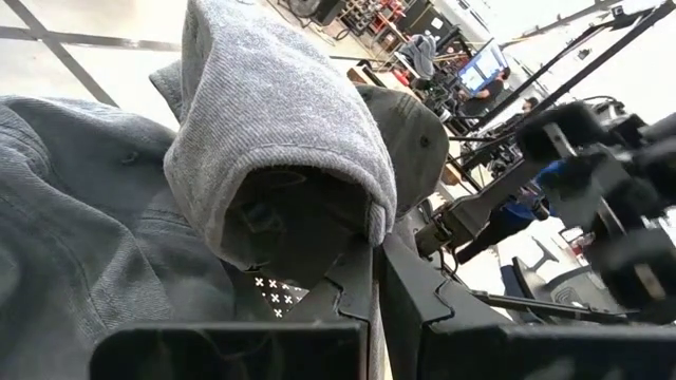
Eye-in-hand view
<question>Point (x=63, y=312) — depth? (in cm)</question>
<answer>Approx. 16.4 centimeters.</answer>
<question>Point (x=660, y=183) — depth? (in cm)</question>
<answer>Approx. 28.3 centimeters.</answer>
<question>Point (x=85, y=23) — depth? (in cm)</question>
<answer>Approx. 185.5 centimeters.</answer>
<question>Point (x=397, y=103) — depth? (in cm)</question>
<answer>Approx. 27.5 centimeters.</answer>
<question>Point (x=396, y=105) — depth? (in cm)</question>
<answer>Approx. 27.5 centimeters.</answer>
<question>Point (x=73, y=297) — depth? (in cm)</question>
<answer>Approx. 16.9 centimeters.</answer>
